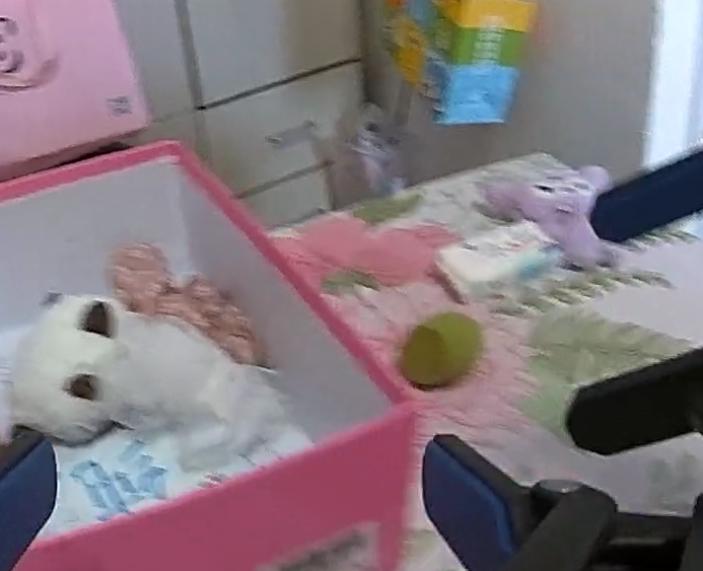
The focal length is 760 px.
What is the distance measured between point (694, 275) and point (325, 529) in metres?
0.371

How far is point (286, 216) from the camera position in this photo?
1.452m

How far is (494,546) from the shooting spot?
0.109m

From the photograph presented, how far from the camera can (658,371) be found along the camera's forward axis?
5.76 inches

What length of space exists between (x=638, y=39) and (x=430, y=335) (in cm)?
61.7

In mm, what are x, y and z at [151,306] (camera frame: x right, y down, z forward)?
(-110, 12, 407)

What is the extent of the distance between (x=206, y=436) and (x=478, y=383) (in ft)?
0.549

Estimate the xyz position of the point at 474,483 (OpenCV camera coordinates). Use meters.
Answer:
(0.020, 0.031, 0.118)

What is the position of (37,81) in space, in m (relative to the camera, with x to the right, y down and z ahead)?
(-0.408, -0.271, 0.911)

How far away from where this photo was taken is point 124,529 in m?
0.225

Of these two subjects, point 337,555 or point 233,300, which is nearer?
point 337,555

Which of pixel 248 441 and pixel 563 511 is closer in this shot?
pixel 563 511

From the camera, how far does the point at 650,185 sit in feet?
0.673

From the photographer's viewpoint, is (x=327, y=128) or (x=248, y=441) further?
(x=327, y=128)

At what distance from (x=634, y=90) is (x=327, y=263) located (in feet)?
1.810

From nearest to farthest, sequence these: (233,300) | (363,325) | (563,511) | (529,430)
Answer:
(563,511) < (529,430) < (233,300) < (363,325)

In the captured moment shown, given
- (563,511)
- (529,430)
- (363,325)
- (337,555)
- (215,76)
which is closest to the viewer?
(563,511)

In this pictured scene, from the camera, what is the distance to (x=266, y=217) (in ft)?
4.666

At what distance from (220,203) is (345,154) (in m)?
1.008

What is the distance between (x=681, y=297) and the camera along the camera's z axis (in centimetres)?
49.6

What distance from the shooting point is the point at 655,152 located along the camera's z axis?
91.2 cm

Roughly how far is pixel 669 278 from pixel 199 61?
0.903 m

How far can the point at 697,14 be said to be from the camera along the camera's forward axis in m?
0.835
